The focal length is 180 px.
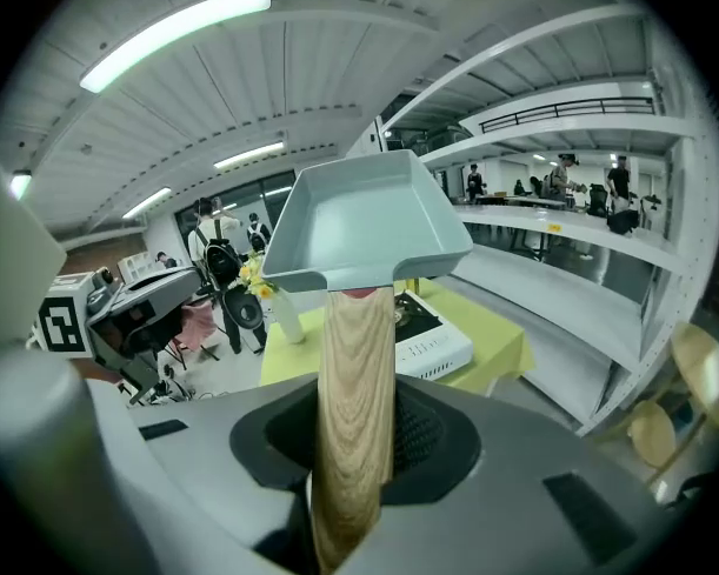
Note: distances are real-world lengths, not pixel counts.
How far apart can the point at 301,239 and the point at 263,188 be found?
4.968 metres

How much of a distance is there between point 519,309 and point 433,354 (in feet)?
4.759

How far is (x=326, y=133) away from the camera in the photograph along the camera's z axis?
2.932m

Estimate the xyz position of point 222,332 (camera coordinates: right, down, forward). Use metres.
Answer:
(-2.033, 0.672, 2.237)

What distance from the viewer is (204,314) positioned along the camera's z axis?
5.627 ft

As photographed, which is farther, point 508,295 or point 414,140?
point 414,140

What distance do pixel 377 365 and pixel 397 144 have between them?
20.191ft

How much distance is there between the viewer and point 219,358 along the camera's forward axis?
1.766 m

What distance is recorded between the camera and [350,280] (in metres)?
0.109

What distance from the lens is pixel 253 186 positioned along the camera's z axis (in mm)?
3709

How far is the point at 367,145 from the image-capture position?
4.019 meters

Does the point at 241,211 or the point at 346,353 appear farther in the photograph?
the point at 241,211

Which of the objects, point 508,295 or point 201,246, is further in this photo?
point 201,246

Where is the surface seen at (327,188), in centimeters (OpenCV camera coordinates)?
(-4.0, -12.4, 20.5)

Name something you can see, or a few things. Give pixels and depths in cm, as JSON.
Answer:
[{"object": "wooden pan handle", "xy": [355, 374], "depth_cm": 8.1}]

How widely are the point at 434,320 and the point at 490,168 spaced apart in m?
7.040

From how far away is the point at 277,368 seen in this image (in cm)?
52.8

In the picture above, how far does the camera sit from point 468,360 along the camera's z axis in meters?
0.386
